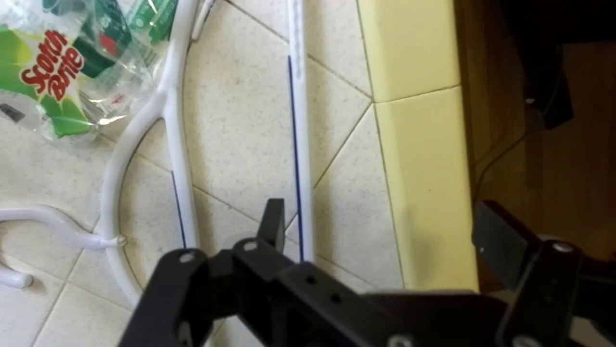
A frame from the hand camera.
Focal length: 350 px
Could you work out the distance between the spot at 375,237 and the spot at 244,137?
(1) 113 millimetres
(2) 186 millimetres
(1) 113 millimetres
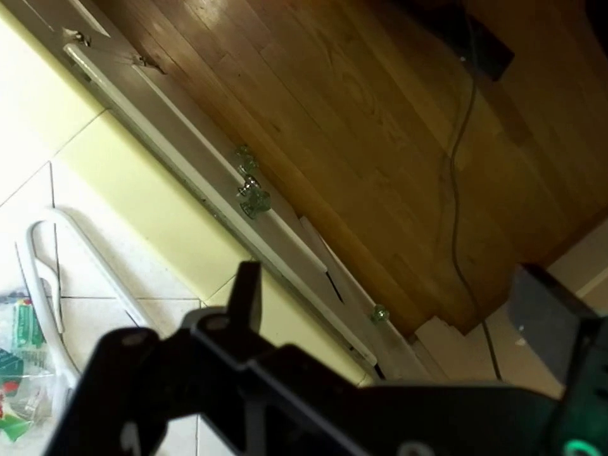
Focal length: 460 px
Could you work out the distance between the spot at 337,247 and the spot at 107,411?
(1) 2516 millimetres
(2) 1175 millimetres
(3) 549 millimetres
(4) 5386 millimetres
(2) 1175 millimetres
